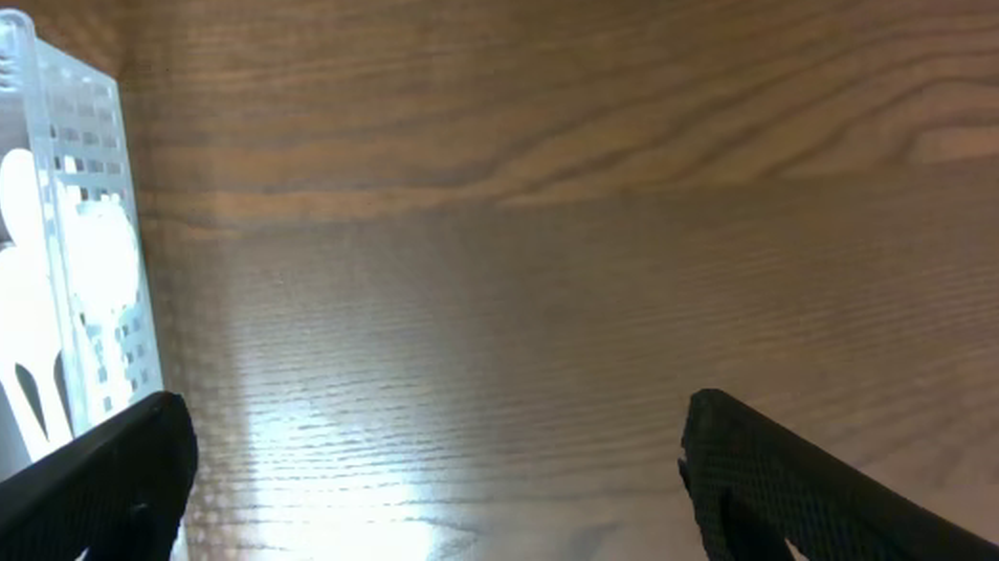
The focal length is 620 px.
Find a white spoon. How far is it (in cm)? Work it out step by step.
Position in the image: (31, 330)
Edge pixels: (15, 248), (46, 433)
Size in the image = sqrt((46 - 15)**2 + (433 - 248)**2) = 188 px
Actual size ~ 10.4 cm
Distance = focal length * actual size / size in the image = 620 * 10.4 / 188 = 34.3 cm
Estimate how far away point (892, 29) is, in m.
0.330
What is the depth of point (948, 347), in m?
0.336
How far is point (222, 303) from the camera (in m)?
0.339
